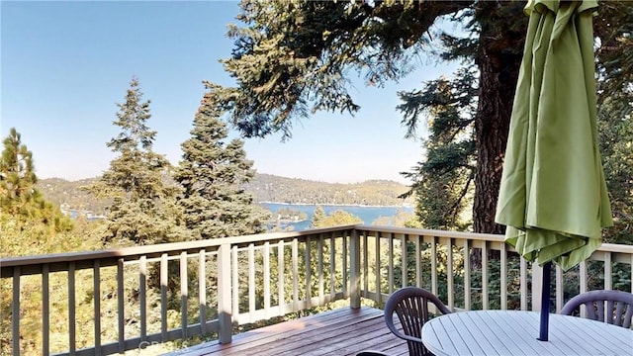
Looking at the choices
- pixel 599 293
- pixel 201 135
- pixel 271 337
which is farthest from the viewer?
pixel 201 135

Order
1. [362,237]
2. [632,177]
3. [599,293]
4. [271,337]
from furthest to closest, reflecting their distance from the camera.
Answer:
[632,177] → [362,237] → [271,337] → [599,293]

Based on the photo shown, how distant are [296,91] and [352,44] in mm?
1182

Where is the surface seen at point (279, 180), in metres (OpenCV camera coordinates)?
(-1.12, 0.07, 12.80)

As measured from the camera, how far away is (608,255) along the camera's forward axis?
2912 mm

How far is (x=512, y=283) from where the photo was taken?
5941mm

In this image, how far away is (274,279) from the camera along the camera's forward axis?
10.0m

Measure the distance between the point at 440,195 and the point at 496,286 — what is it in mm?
3145

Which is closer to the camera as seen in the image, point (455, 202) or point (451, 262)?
point (451, 262)

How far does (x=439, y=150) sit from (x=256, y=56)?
3.79m

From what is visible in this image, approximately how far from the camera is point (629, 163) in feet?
22.2

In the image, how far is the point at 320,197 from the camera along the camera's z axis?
11492 mm

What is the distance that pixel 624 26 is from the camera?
4.30 metres

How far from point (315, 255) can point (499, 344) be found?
8546mm

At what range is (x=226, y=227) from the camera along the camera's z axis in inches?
481

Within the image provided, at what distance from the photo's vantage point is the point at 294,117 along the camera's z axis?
7199mm

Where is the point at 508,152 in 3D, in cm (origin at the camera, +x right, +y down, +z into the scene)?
(80, -11, 176)

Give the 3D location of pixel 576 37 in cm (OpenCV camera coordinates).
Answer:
(102, -55, 166)

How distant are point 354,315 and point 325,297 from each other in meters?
0.36

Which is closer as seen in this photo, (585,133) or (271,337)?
(585,133)

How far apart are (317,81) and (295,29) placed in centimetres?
93

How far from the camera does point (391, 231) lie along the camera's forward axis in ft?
14.1

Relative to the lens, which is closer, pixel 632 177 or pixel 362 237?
pixel 362 237
